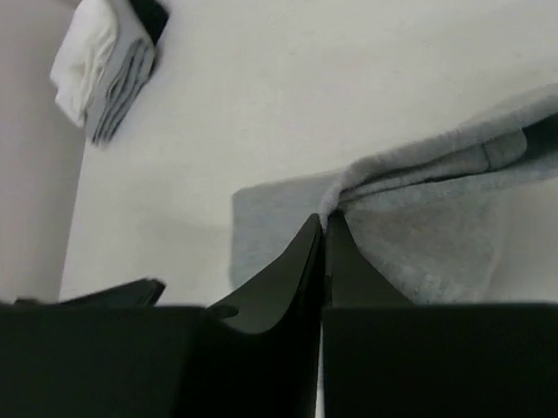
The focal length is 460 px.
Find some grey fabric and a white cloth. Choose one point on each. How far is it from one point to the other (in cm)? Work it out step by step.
Grey fabric: at (128, 68), depth ~ 63.6 cm
White cloth: at (87, 47), depth ~ 66.1 cm
Gap in the image plane ~ 8.1 cm
Depth gap = 66.1 - 63.6 = 2.5 cm
Distance = sqrt(gap in the image plane**2 + depth gap**2) = sqrt(8.1**2 + 2.5**2) = 8.5 cm
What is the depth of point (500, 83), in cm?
33.5
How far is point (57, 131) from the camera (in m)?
0.784
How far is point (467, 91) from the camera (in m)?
0.350
